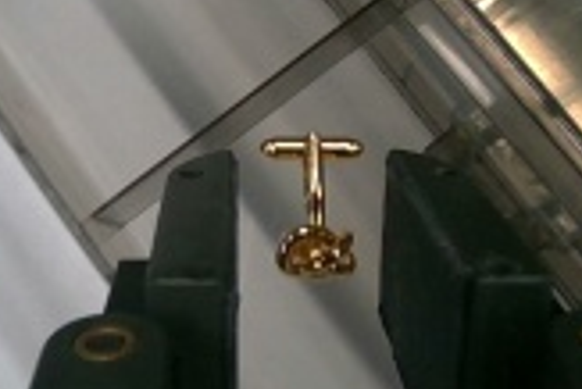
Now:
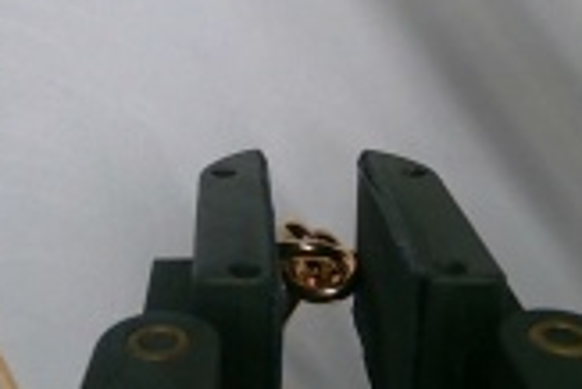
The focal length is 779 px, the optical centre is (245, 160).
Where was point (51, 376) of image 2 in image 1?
out of view
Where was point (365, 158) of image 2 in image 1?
on the gripper
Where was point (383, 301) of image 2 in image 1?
on the gripper
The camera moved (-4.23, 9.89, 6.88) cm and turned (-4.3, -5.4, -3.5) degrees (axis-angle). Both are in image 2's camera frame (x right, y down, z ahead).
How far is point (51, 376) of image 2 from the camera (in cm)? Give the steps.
Match in image 1: out of view, so can't triangulate
Depth ~ 13.7 cm
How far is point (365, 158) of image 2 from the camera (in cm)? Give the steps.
Match in image 1: it moves with the camera, so can't triangulate
Depth ~ 10.7 cm
